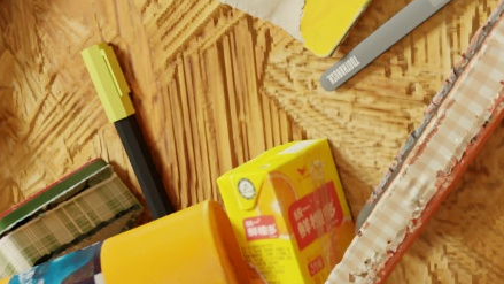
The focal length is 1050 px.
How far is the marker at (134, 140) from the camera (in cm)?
67.9
